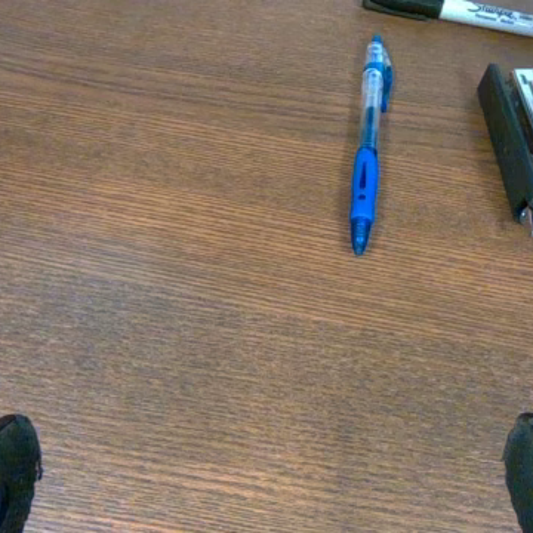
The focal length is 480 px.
> To open up the sideways distance to the red-and-black stapler, should the arm shift left or right as seen by the wrist camera?
Left
> Does the red-and-black stapler appear somewhere other than left of the photo's centre?
Yes
